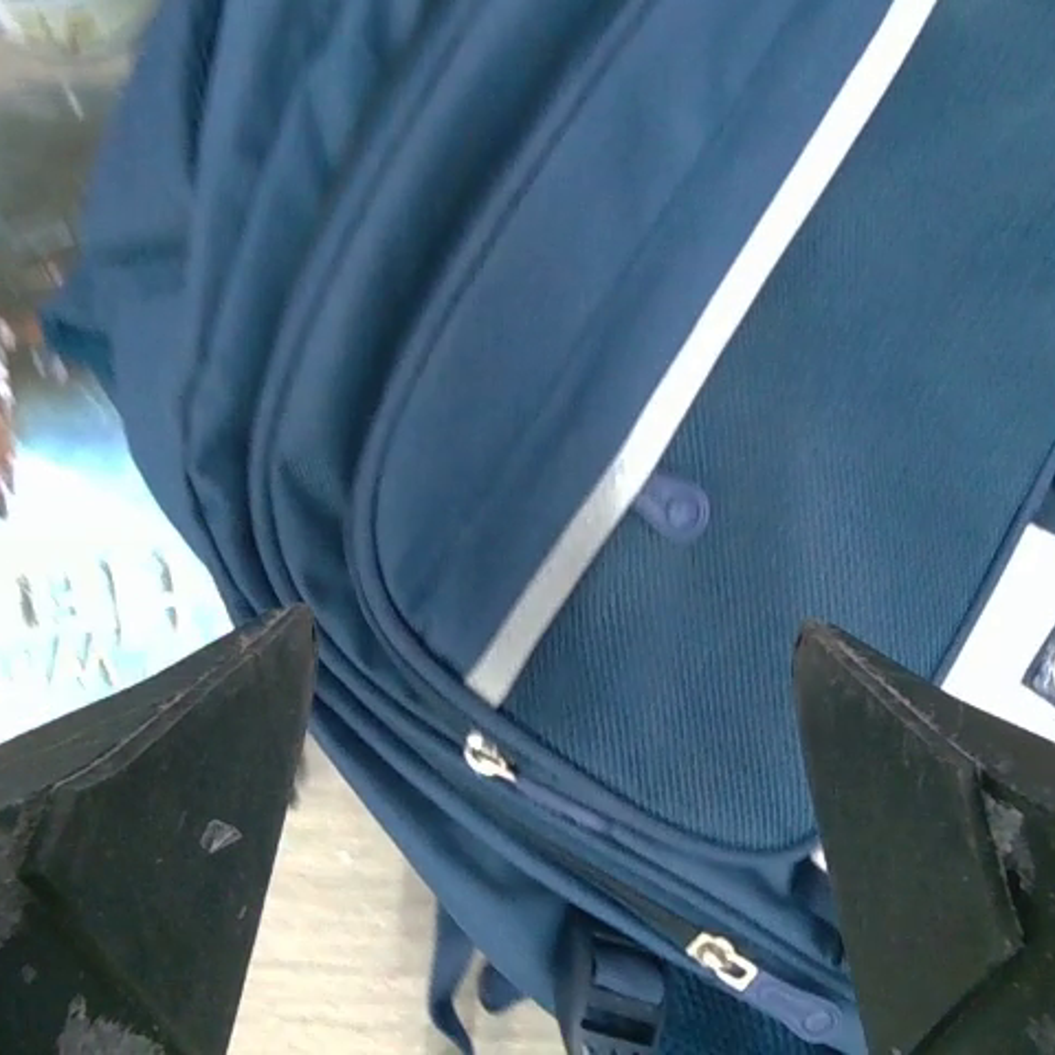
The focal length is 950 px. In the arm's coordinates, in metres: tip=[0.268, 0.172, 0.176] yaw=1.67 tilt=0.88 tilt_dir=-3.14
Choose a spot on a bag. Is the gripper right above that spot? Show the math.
Bag: at (647, 328)
Where the gripper would land: (516, 602)
Gap right in the picture ≈ 0.031 m
Gap up in the picture ≈ 0.064 m
Picture right, in the arm's axes = (cos(yaw), sin(yaw)) = (cos(1.67), sin(1.67)) = (-0.099, 0.995)
Picture up, in the arm's axes = (-sin(yaw), cos(yaw)) = (-0.995, -0.099)
Move = gap right * picture right + gap up * picture up = 0.031 * (-0.099, 0.995) + 0.064 * (-0.995, -0.099) = (-0.067, 0.025) m
New position = tip + move = (0.268, 0.172) + (-0.067, 0.025) = (0.201, 0.197) m
Distance to move = sqrt((-0.067)^2 + 0.025^2) = 0.072 m
Lined up (within 0.02 m)? 0.072 >= 0.02, so no
